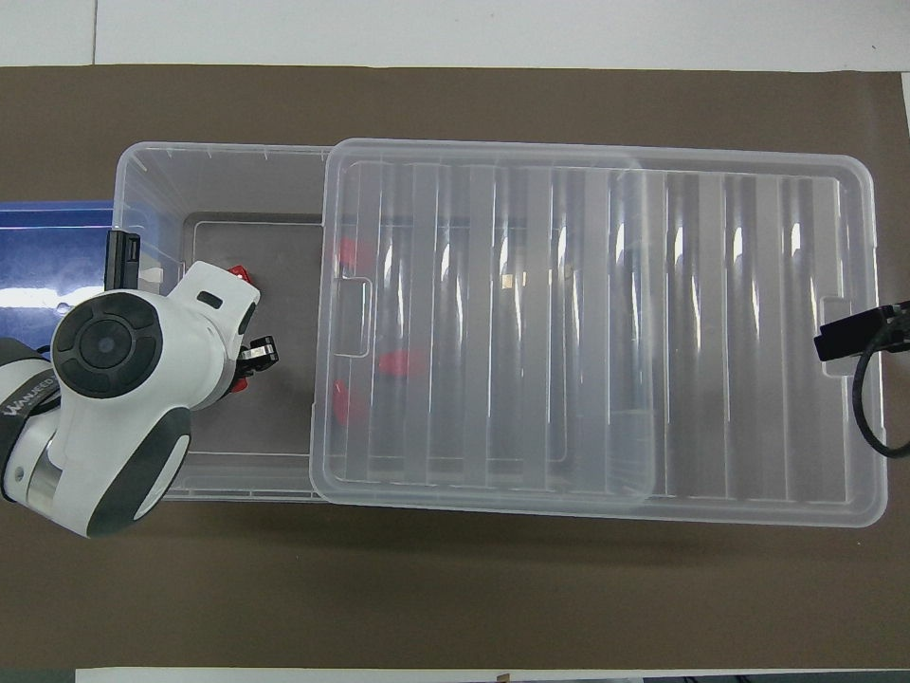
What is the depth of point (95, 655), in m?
0.81
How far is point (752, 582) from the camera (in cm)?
81.8
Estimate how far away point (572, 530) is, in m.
0.83
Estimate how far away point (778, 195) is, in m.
0.69
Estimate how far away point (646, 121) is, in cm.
88.8
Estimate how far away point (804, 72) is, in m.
0.90
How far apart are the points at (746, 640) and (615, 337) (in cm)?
45.7
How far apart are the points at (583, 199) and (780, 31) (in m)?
0.49
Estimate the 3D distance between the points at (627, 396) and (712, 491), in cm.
12.3
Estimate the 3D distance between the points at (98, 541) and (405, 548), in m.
0.39
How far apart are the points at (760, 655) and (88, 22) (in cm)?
122.2
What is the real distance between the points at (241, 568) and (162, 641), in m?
0.13
